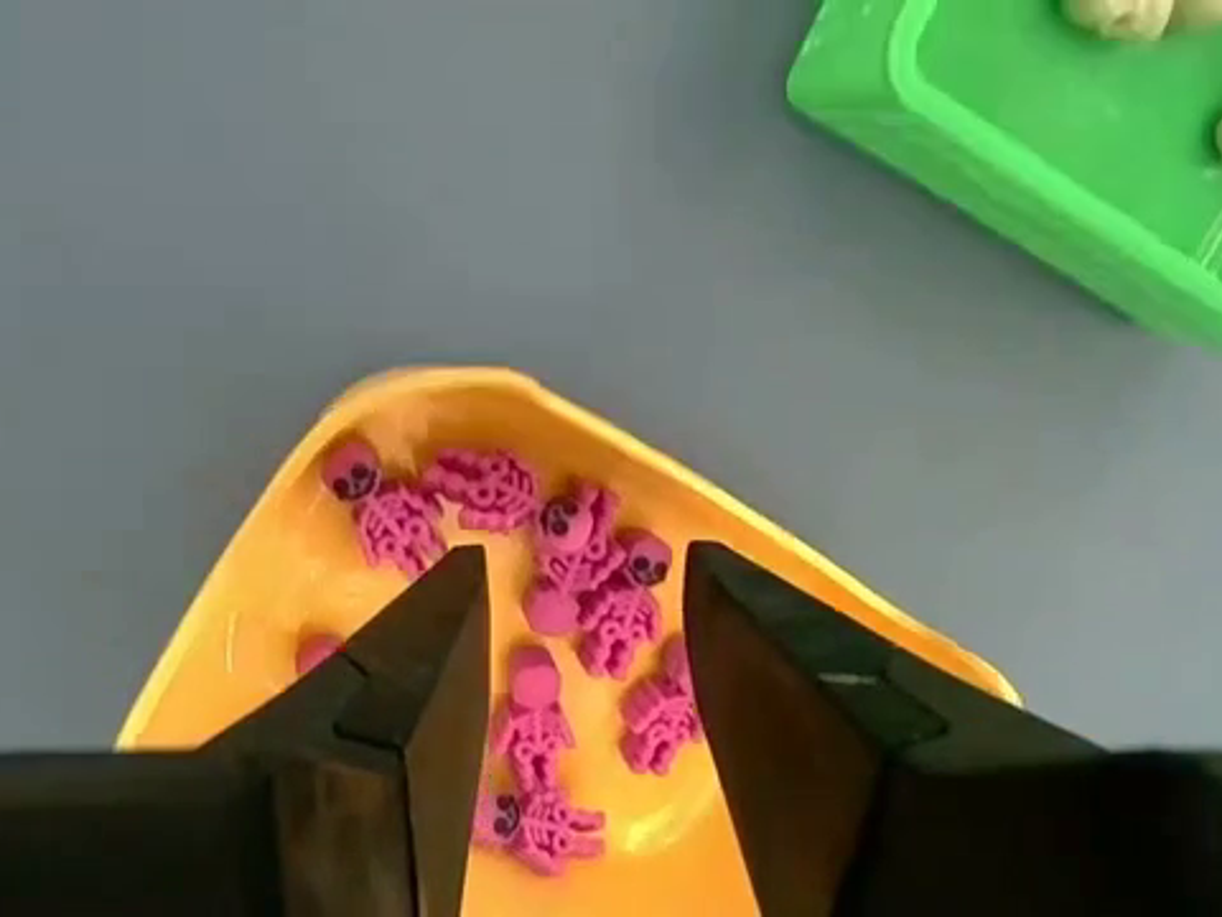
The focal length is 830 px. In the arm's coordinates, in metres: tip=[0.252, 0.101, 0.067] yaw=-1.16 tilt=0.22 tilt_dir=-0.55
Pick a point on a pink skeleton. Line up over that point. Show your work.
Pink skeleton: pixel (484, 480)
Going straight down, the gripper lands at: (499, 484)
Error right in the picture: about -0.003 m
Error up in the picture: about 0.001 m
Picture right, in the arm's axes = (cos(yaw), sin(yaw)) = (cos(-1.16), sin(-1.16)) = (0.399, -0.917)
Picture up, in the arm's axes = (-sin(yaw), cos(yaw)) = (0.917, 0.399)
Move = error right * picture right + error up * picture up = -0.003 * (0.399, -0.917) + 0.001 * (0.917, 0.399) = (0.000, 0.003) m
Target = tip + move = (0.252, 0.101) + (0.000, 0.003) = (0.252, 0.104) m
Distance to move = sqrt(0.000^2 + 0.003^2) = 0.003 m
Lined up already (within 0.02 m)? 0.003 < 0.02, so yes
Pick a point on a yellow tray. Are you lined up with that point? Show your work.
Yellow tray: pixel (291, 584)
Going straight down, the gripper lands at: (499, 484)
Error right in the picture: about -0.042 m
Error up in the picture: about -0.021 m
Picture right, in the arm's axes = (cos(yaw), sin(yaw)) = (cos(-1.16), sin(-1.16)) = (0.399, -0.917)
Picture up, in the arm's axes = (-sin(yaw), cos(yaw)) = (0.917, 0.399)
Move = error right * picture right + error up * picture up = -0.042 * (0.399, -0.917) + (-0.021) * (0.917, 0.399) = (-0.036, 0.030) m
Target = tip + move = (0.252, 0.101) + (-0.036, 0.030) = (0.216, 0.131) m
Distance to move = sqrt((-0.036)^2 + 0.030^2) = 0.047 m
Lined up (within 0.02 m)? 0.047 >= 0.02, so no
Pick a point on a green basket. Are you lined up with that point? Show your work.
Green basket: pixel (1050, 123)
Going straight down, the gripper lands at: (499, 484)
Error right in the picture: about 0.129 m
Error up in the picture: about 0.075 m
Picture right, in the arm's axes = (cos(yaw), sin(yaw)) = (cos(-1.16), sin(-1.16)) = (0.399, -0.917)
Picture up, in the arm's axes = (-sin(yaw), cos(yaw)) = (0.917, 0.399)
Move = error right * picture right + error up * picture up = 0.129 * (0.399, -0.917) + 0.075 * (0.917, 0.399) = (0.120, -0.088) m
Target = tip + move = (0.252, 0.101) + (0.120, -0.088) = (0.372, 0.013) m
Distance to move = sqrt(0.120^2 + (-0.088)^2) = 0.149 m
Lined up (within 0.02 m)? 0.149 >= 0.02, so no
